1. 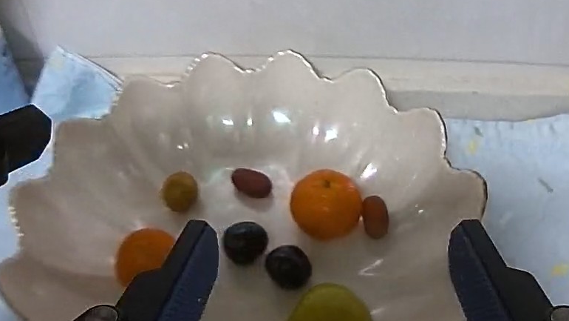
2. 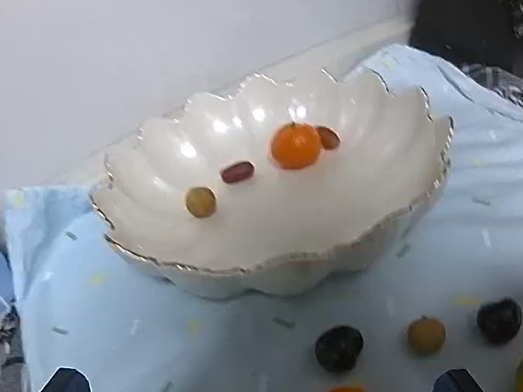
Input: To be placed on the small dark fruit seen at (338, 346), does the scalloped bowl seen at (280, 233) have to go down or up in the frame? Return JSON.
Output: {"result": "down"}
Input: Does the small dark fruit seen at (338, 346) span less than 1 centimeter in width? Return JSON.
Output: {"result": false}
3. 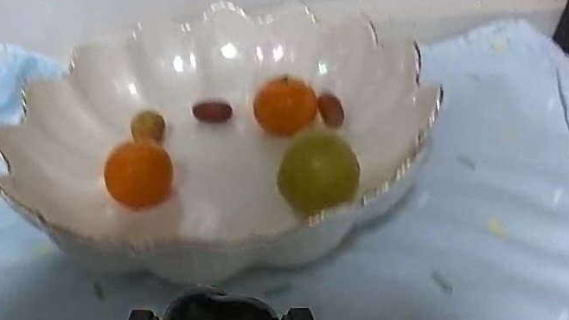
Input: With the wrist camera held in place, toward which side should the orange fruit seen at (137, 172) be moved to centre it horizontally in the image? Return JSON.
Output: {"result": "right"}
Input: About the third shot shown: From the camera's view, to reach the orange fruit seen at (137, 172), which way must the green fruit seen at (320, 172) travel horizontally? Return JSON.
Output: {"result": "left"}
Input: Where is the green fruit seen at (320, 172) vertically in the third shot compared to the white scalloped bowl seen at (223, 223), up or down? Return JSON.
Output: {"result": "up"}
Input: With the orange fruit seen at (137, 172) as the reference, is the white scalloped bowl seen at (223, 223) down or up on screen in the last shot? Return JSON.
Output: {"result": "down"}
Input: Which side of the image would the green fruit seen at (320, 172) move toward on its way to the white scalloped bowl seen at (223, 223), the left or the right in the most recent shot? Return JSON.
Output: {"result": "left"}
